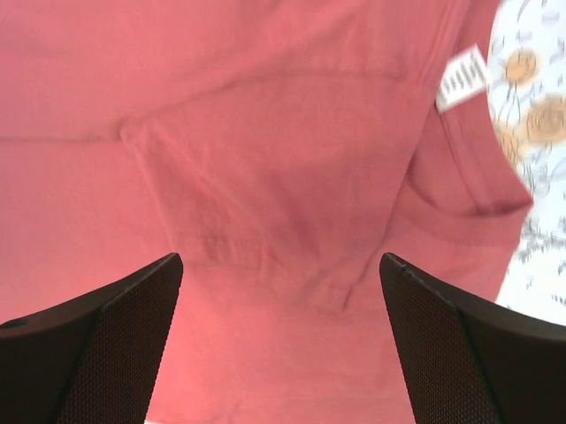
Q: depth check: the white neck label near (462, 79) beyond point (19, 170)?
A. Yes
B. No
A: B.
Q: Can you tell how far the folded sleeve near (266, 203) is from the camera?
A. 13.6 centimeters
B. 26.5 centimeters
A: B.
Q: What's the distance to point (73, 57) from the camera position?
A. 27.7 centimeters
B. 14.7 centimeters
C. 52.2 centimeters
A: A.
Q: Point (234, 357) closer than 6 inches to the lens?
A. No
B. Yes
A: A.
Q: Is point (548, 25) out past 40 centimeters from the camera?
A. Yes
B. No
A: B.
